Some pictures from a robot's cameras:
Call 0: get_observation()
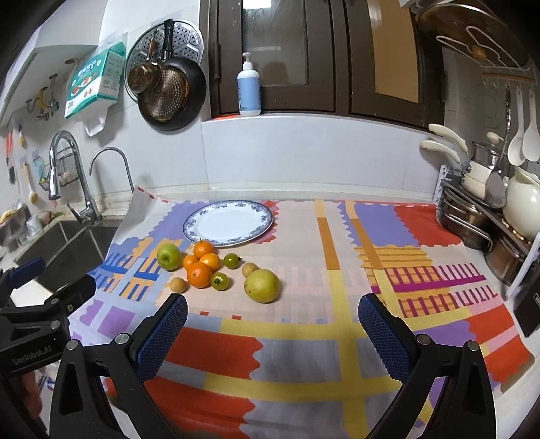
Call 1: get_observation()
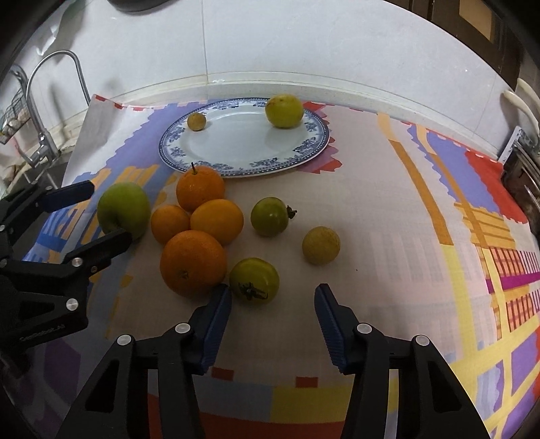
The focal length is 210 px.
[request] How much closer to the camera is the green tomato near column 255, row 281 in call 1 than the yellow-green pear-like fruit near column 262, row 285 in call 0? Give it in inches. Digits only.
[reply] 6.5
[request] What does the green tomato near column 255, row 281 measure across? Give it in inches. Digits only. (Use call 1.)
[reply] 1.2
